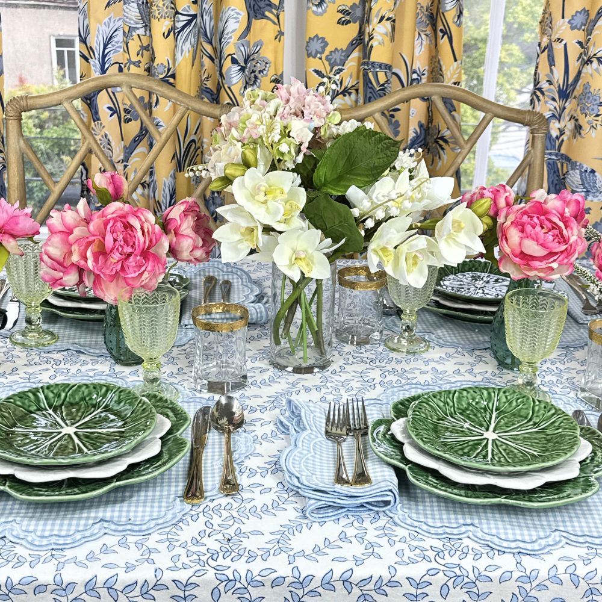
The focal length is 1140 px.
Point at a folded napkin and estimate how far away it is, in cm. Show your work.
Pixel: (322, 462)
Edges: (283, 412), (375, 510)
Span in the image = √((375 − 283)² + (510 − 412)²) = 134 px
Physical span ≈ 15.2 cm
Depth = focal length × physical span / span in the image = 1140 × 15.2 / 134 = 129.3 cm
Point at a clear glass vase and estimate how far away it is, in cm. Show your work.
Pixel: (302, 322)
Edges: (300, 372), (303, 276)
Span in the image = √((303 − 300)² + (372 − 276)²) = 96 px
Physical span ≈ 13.2 cm
Depth = focal length × physical span / span in the image = 1140 × 13.2 / 96 = 156.8 cm
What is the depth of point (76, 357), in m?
1.61
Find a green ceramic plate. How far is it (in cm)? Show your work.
Pixel: (492, 428)
Edges: (408, 419), (578, 439)
Span in the image = √((578 − 408)² + (439 − 419)²) = 171 px
Physical span ≈ 20.3 cm
Depth = focal length × physical span / span in the image = 1140 × 20.3 / 171 = 135.3 cm
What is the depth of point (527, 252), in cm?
145.6
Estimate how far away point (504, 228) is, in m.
1.48
